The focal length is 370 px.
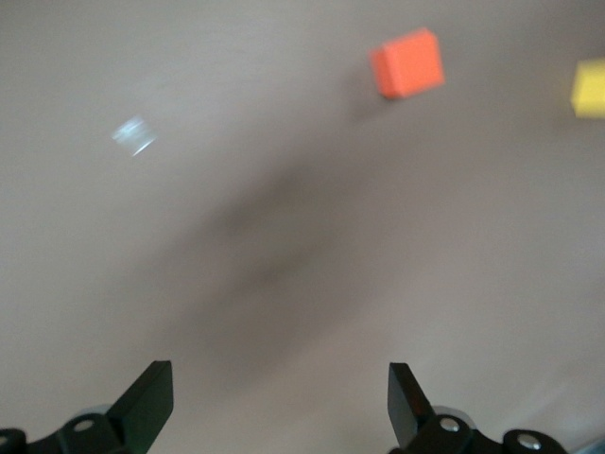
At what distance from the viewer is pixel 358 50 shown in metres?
0.402

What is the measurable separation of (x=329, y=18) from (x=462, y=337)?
0.483m

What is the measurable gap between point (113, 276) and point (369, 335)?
0.347 meters

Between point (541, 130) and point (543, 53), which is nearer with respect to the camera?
point (543, 53)

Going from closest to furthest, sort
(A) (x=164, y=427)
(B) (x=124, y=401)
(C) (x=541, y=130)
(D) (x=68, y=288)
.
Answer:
(B) (x=124, y=401)
(D) (x=68, y=288)
(C) (x=541, y=130)
(A) (x=164, y=427)

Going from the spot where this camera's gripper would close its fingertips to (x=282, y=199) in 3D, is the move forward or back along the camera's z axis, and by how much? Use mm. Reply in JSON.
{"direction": "forward", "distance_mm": 275}

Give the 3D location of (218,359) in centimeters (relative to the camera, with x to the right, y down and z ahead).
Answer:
(-11.7, 17.4, 49.3)

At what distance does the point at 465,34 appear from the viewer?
42.0cm

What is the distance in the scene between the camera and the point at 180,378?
0.491 metres

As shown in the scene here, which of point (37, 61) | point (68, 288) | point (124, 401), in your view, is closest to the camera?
point (124, 401)

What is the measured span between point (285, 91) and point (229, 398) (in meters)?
0.417

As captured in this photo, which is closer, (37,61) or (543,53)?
(37,61)

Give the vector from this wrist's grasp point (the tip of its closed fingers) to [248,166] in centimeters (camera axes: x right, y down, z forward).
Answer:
(-5.5, -13.6, 25.5)

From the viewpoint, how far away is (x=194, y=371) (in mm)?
492

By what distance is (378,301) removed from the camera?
0.514 metres

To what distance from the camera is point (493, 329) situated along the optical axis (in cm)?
57.5

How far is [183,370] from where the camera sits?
0.488 m

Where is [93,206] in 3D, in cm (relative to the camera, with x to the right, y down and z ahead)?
(-23.3, -2.7, 39.9)

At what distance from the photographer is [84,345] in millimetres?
449

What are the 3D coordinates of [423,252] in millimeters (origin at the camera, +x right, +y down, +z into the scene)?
(161, 29, 502)

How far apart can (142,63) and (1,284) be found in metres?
0.290

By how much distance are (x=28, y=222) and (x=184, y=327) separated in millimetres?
210

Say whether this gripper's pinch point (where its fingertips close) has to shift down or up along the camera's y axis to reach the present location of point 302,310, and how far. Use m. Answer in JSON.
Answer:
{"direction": "down", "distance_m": 0.045}

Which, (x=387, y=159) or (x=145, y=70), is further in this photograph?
(x=387, y=159)

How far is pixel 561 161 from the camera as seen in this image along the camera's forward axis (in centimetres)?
50.0

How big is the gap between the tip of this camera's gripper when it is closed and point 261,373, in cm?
37.9

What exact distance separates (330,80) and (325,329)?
1.057ft
